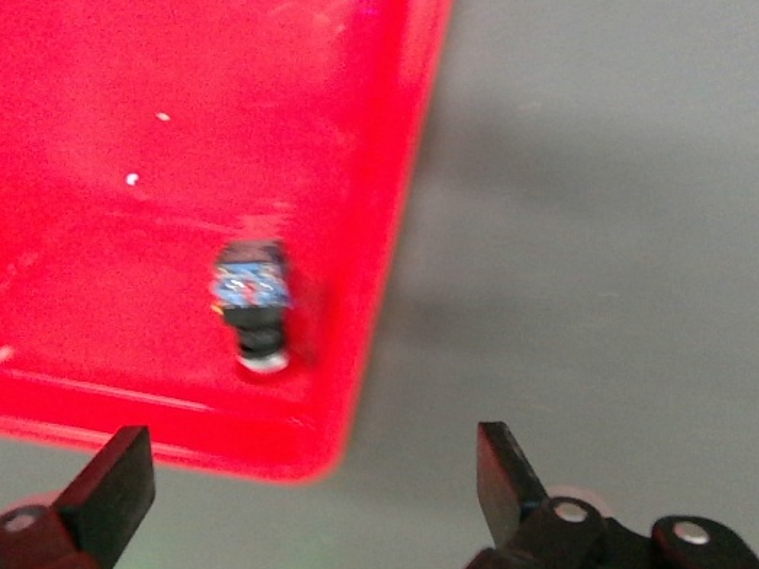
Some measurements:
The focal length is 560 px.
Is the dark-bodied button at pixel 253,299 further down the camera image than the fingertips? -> No.
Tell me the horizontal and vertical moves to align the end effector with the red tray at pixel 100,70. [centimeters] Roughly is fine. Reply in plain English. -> Needs 11 cm left and 14 cm up to point at the red tray at pixel 100,70.
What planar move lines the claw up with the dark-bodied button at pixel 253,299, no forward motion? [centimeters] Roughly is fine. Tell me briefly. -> Shift it 4 cm left and 3 cm up.
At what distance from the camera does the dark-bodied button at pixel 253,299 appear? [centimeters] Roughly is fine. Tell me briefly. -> Looks like 29 cm.
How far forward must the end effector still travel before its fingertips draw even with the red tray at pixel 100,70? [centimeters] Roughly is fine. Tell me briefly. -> Roughly 11 cm.
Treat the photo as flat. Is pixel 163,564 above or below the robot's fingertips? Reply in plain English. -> Pixel 163,564 appears below the robot's fingertips in the photo.
